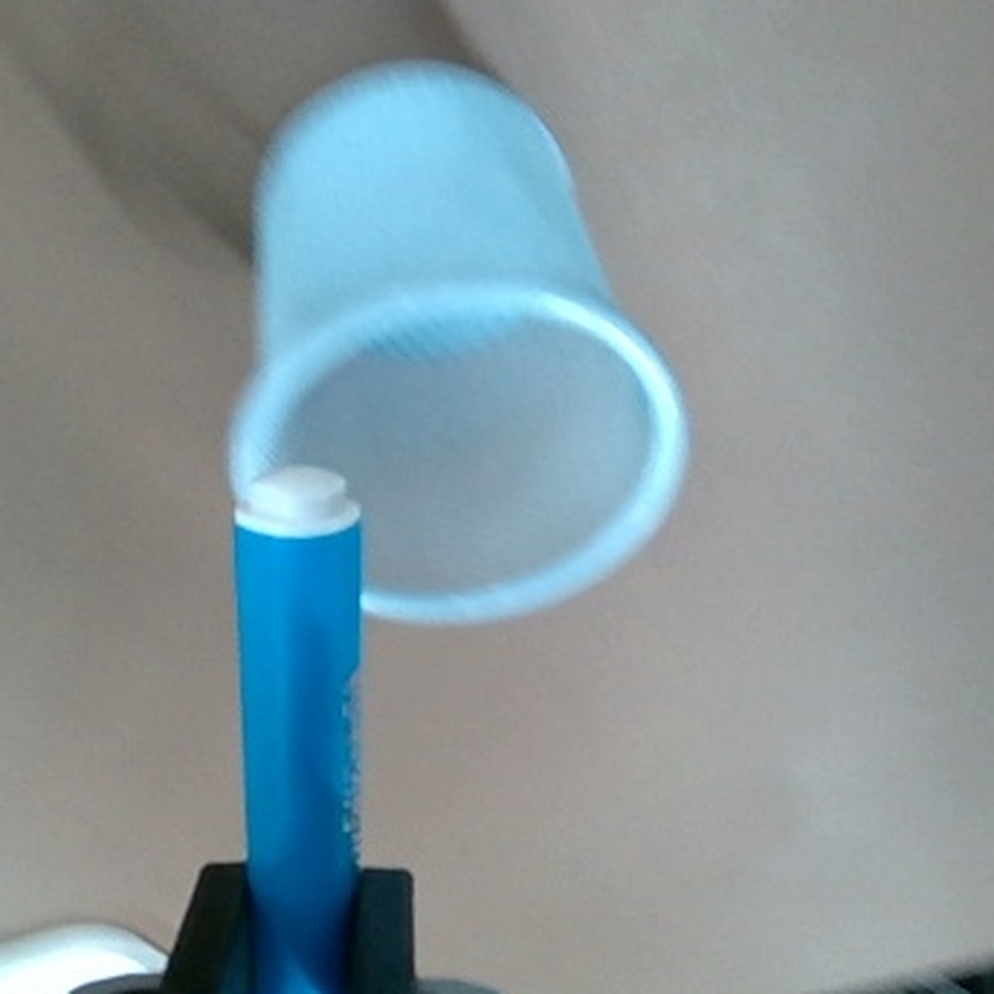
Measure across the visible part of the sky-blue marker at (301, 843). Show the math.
Actual size ≈ 1.4 cm
Edges: (247, 843), (357, 843)
Size in pixels = 357 - 247 = 110 px
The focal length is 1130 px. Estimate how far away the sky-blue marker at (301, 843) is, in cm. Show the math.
Distance from the camera = focal length · actual size / size in pixels = 1130 · 1.4 / 110 = 14.4 cm
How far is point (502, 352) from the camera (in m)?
0.297
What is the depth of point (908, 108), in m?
0.279
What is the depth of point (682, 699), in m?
0.457
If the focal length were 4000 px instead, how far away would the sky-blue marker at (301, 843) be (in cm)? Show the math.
Distance from the camera = focal length · actual size / size in pixels = 4000 · 1.4 / 110 = 50.9 cm
